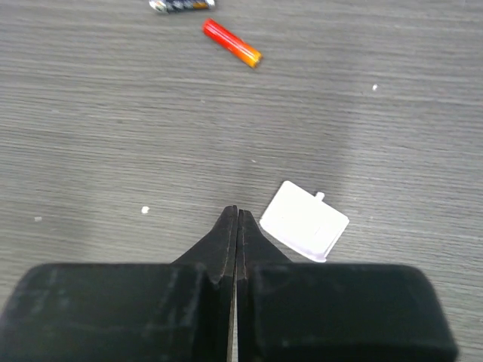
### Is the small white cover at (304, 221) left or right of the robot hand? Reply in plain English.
From the hand's current position, the small white cover at (304, 221) is to the right.

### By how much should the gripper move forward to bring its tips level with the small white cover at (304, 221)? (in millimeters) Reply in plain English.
Only counting the approach direction, the small white cover at (304, 221) is forward of the fingertip plane by 21mm.

